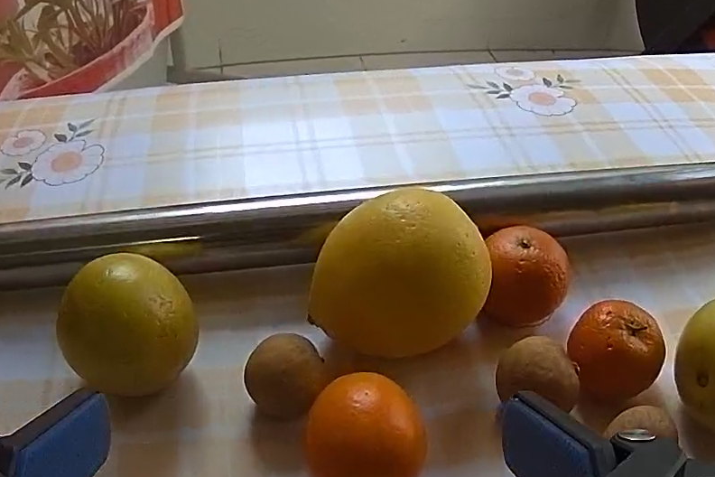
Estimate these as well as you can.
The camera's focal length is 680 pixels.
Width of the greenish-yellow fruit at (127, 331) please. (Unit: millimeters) 47 millimeters
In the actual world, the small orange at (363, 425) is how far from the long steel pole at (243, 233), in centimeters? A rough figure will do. 10 centimeters
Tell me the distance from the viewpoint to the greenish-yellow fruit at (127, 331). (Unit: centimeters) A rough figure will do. 21 centimeters
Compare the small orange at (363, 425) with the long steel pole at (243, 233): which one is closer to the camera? The small orange
